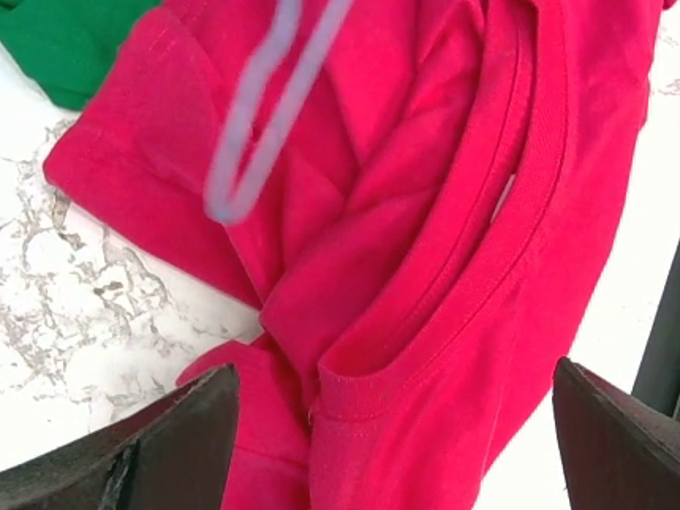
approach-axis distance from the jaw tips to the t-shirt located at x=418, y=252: 10.3 centimeters.
